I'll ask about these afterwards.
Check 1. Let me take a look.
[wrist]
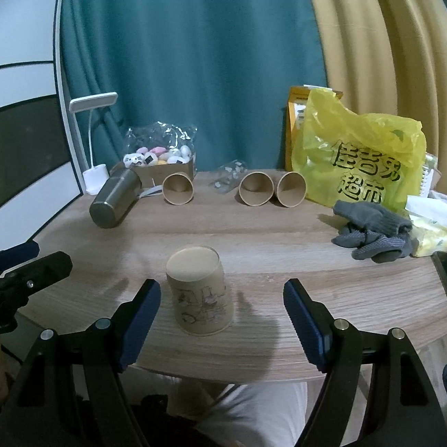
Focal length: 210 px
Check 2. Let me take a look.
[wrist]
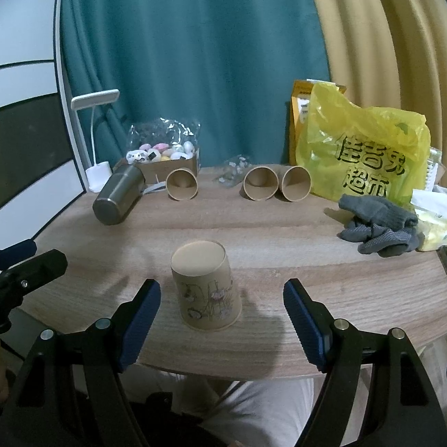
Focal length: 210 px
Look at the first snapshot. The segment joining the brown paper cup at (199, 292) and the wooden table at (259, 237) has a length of 19.2 cm.
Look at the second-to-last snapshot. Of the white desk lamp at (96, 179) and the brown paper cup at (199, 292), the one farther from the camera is the white desk lamp.
